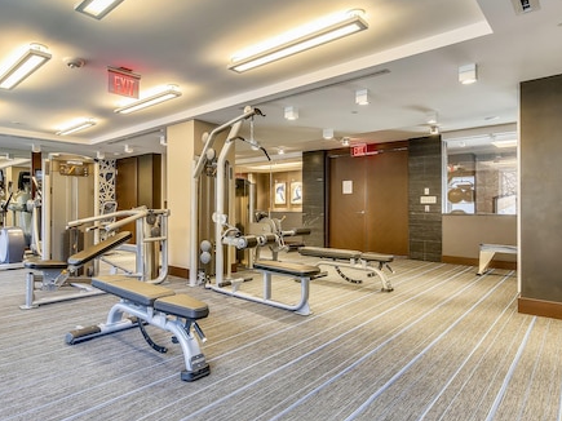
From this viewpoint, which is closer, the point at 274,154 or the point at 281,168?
the point at 274,154

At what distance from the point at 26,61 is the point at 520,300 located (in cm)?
598

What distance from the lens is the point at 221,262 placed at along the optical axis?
4.69 m

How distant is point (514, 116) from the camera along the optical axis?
668 centimetres

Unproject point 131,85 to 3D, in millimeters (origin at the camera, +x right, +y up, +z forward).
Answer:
(-1802, 1488, 4129)

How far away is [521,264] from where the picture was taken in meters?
4.48

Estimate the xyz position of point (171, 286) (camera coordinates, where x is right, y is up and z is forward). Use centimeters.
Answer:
(-164, -112, 514)

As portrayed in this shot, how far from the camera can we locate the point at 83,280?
4.03m

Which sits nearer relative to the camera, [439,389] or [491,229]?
[439,389]

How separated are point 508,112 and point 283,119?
3.59 m

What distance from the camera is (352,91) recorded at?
484 cm

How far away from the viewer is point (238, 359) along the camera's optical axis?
2666 mm

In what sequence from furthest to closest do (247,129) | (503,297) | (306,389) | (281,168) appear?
(281,168), (247,129), (503,297), (306,389)

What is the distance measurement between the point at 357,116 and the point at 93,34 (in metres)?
4.29

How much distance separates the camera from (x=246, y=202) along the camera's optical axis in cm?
756

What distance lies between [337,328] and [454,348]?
3.11ft

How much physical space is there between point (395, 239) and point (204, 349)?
6.68 metres

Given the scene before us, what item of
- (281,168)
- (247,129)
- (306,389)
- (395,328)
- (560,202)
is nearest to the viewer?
(306,389)

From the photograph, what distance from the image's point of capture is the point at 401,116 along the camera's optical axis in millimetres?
6346

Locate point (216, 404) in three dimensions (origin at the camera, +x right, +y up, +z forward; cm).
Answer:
(-38, -113, 204)

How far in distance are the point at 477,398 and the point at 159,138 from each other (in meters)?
7.13

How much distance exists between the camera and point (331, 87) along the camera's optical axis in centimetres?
465

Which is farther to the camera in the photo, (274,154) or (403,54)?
(274,154)
